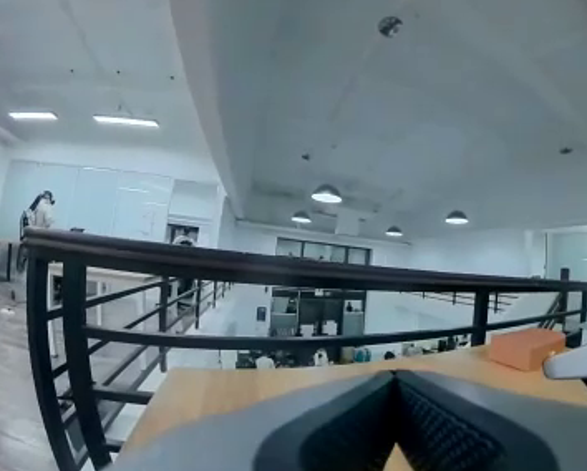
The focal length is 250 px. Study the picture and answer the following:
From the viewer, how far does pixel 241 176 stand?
15.375ft

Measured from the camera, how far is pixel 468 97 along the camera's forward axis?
8.740 ft

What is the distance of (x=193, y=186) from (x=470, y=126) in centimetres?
543.7

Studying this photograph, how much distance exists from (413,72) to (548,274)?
18.231 feet

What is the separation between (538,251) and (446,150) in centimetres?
336.7

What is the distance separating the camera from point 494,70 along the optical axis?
2.079m

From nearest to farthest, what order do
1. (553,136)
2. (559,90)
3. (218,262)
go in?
1. (218,262)
2. (559,90)
3. (553,136)

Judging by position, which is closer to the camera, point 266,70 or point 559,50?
point 559,50

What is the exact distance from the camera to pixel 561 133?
2365 millimetres

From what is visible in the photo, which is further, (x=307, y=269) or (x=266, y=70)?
(x=266, y=70)

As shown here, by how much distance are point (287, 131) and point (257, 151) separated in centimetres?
112.6

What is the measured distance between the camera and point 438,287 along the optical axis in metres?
0.776

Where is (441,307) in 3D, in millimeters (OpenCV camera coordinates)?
(3695, 1892, 5453)

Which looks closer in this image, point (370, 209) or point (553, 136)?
point (553, 136)

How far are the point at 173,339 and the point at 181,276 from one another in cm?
16.7

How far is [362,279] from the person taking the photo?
2.372 feet

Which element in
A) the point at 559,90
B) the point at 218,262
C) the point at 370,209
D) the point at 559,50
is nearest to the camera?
the point at 218,262

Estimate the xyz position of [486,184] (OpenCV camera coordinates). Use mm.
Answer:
(4279, -1271, 4508)

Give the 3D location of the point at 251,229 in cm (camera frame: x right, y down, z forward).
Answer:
(-112.3, -15.6, 698.4)

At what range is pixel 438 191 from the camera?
17.906 ft

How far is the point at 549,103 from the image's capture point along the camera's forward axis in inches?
80.27

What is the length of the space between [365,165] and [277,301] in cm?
435.9

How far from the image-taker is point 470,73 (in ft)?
7.545
